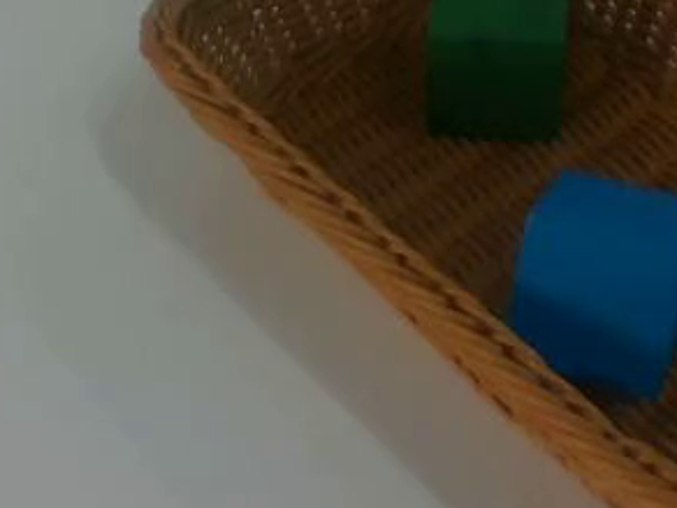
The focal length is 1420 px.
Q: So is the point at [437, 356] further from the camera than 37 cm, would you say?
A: yes
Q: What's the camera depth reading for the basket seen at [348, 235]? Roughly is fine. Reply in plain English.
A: 44 cm, roughly.
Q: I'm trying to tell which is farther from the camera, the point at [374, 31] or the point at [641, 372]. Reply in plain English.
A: The point at [374, 31], I'd say.
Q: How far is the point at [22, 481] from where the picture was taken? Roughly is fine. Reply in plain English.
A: Depth: 46 cm.
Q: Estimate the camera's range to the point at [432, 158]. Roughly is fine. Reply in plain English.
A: That's 53 cm.
